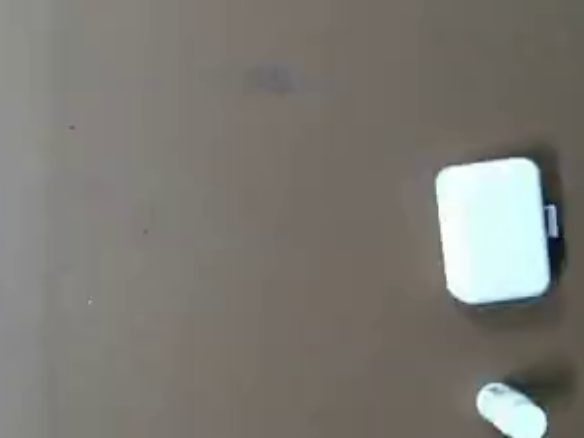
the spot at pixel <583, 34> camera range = 64.9 cm.
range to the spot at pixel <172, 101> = 59.7 cm.
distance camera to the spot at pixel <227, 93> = 60.4 cm.
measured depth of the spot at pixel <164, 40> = 59.3 cm.
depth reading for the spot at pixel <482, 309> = 64.9 cm.
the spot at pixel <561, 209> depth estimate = 65.4 cm.
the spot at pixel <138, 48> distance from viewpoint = 59.0 cm.
